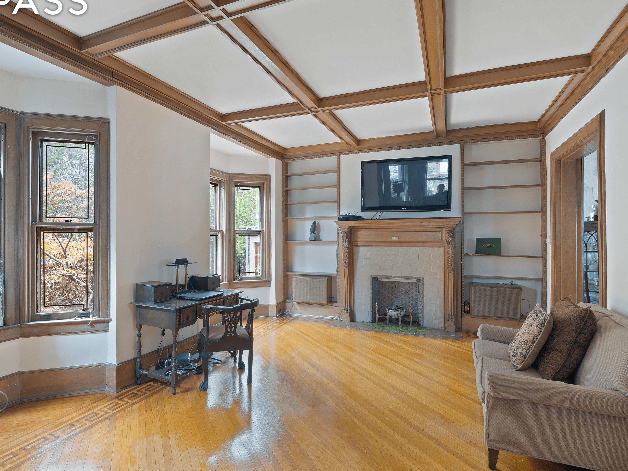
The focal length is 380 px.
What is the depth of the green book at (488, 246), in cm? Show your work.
Endpoints: (475, 246), (501, 246)
True size ≈ 36.7 cm
Apparent size = 501 - 475 = 26 px
Depth = focal length * true size / apparent size = 380 * 36.7 / 26 = 536.4 cm
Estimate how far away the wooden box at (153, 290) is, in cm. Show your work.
Endpoints: (135, 291), (171, 292)
True size ≈ 33.8 cm
Apparent size = sqrt((171 - 135)^2 + (292 - 291)^2) = 36 px
Depth = focal length * true size / apparent size = 380 * 33.8 / 36 = 356.8 cm
